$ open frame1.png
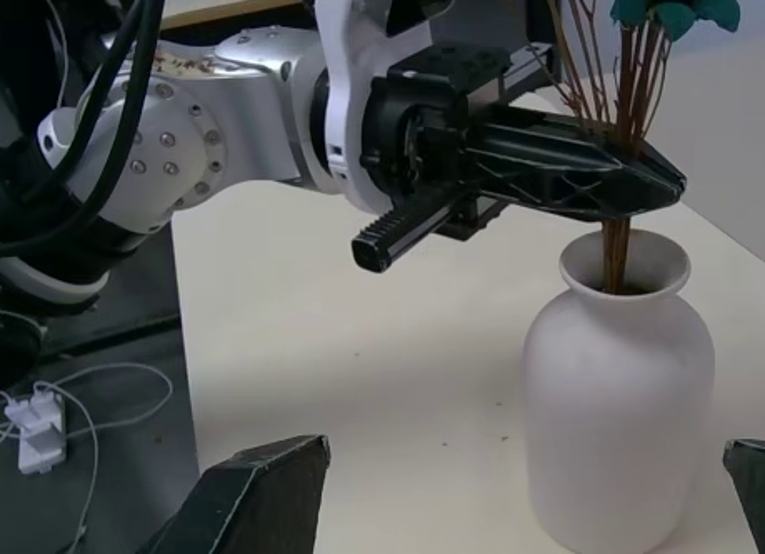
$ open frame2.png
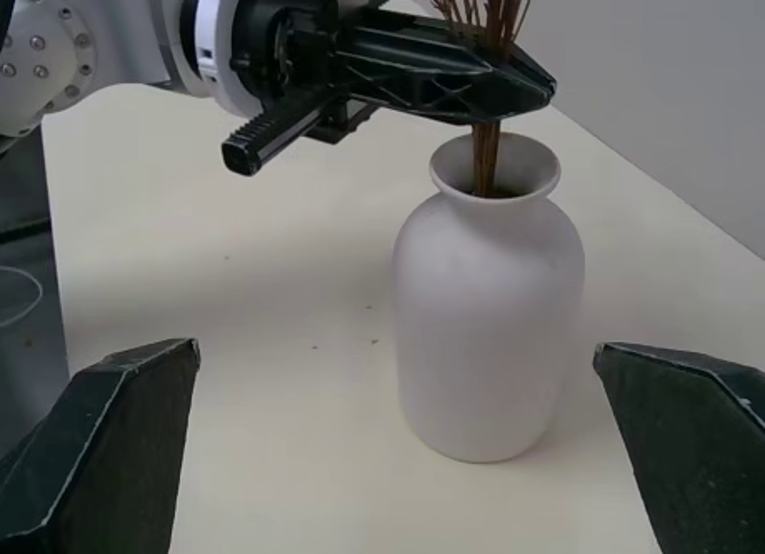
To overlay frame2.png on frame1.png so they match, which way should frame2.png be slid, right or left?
Right
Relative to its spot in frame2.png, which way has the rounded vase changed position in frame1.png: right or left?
Right
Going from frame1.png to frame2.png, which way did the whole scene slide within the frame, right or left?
Left
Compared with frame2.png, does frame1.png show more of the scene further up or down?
Up
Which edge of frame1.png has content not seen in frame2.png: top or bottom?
Top
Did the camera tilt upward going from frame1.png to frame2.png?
No
